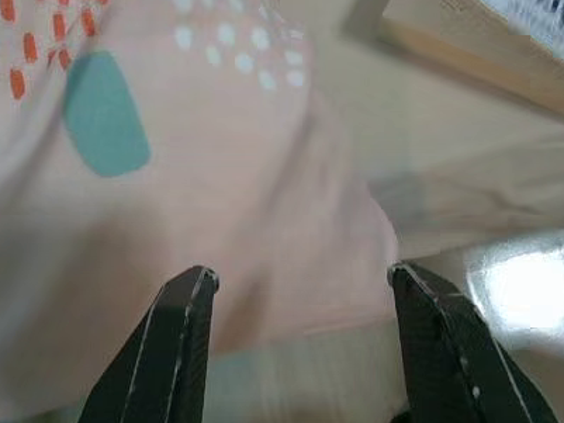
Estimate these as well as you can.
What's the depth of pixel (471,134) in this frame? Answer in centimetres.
26.6 cm

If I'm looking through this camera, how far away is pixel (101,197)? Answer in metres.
0.175 m

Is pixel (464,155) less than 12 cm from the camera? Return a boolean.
false

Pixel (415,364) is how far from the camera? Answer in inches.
3.9 in

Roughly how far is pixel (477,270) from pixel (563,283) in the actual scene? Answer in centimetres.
9.9 cm

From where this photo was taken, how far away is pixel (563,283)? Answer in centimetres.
67.0 cm

